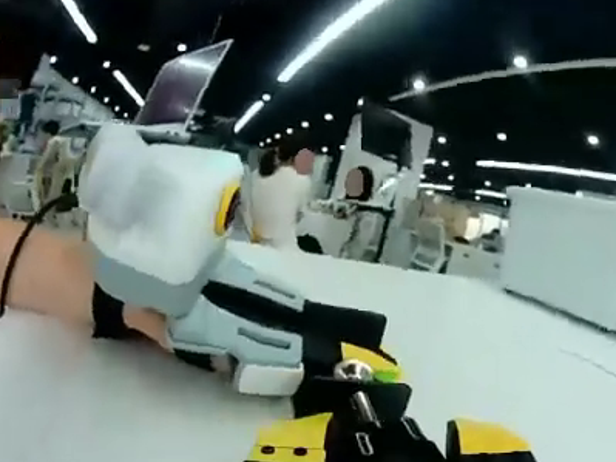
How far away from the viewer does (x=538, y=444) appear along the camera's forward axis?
12.5 centimetres

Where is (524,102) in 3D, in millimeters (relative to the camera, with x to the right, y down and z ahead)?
(2577, -1729, 3219)

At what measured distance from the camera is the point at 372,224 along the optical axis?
2315mm

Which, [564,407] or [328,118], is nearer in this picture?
[564,407]

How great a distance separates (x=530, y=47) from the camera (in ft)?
7.332

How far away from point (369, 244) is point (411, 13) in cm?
234.0

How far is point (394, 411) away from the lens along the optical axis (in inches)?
4.79

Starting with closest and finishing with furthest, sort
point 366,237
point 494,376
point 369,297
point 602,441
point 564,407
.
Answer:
point 602,441
point 564,407
point 494,376
point 369,297
point 366,237

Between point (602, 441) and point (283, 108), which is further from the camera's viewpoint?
point (283, 108)

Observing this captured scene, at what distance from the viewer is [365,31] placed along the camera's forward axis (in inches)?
124.39

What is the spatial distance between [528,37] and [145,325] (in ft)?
11.175

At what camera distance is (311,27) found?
3097mm

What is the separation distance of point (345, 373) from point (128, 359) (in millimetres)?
126

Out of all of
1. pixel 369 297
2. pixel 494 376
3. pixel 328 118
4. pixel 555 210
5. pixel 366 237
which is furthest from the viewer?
pixel 328 118

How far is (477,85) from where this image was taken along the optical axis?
3419 millimetres

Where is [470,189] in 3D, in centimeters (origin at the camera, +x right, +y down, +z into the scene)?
(248.7, -69.9, 460.8)

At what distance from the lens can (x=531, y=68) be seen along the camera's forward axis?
233.6cm

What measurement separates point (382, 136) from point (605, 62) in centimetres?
210.9

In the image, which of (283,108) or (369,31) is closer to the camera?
(369,31)

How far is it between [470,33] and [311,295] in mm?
3322

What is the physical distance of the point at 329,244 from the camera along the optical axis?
2.228 m

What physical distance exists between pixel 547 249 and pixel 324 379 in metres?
0.711

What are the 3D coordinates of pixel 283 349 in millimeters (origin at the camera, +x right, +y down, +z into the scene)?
(-13, 55, 146)
